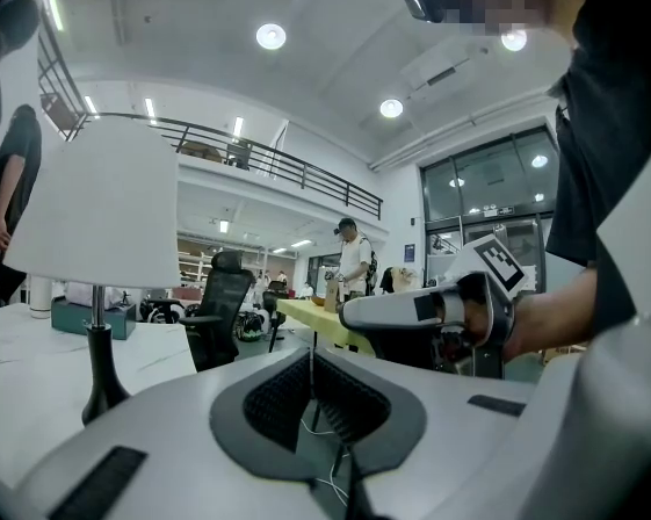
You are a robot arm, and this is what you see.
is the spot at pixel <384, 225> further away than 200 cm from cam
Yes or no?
yes

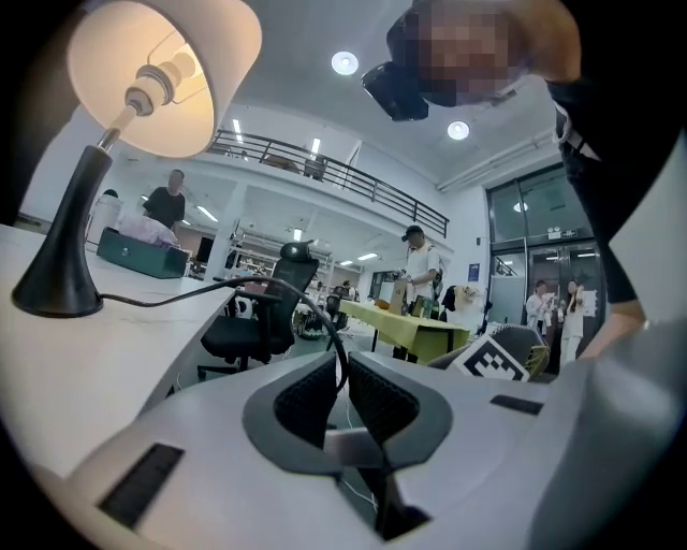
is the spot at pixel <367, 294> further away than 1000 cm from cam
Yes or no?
no

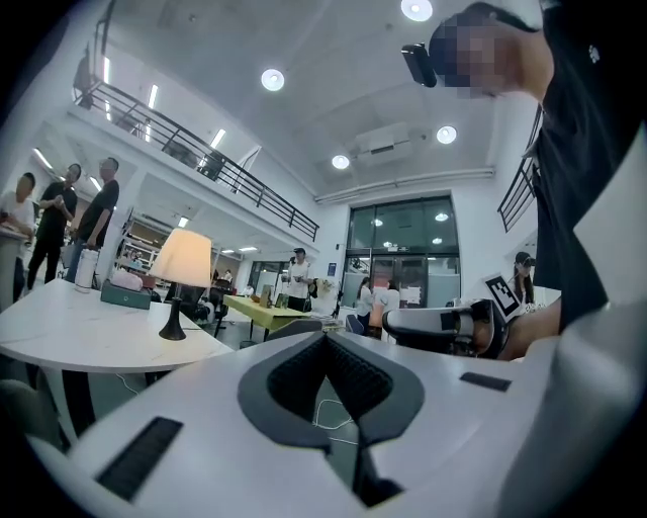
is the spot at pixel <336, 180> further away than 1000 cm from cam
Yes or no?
no

